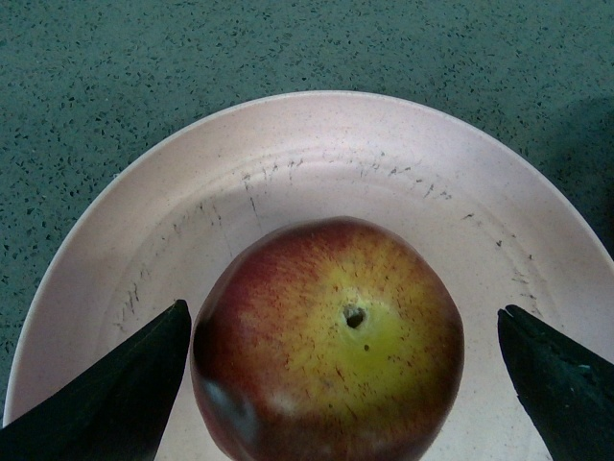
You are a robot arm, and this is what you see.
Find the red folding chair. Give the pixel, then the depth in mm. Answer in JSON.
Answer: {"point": null, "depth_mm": null}
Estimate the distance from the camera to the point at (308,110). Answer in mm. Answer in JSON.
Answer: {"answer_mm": 167}
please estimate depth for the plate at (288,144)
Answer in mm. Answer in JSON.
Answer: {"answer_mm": 171}
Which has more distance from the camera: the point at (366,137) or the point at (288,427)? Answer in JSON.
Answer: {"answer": "point at (366,137)"}
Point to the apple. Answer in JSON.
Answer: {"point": [326, 336]}
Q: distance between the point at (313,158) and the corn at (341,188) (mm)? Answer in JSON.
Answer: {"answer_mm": null}
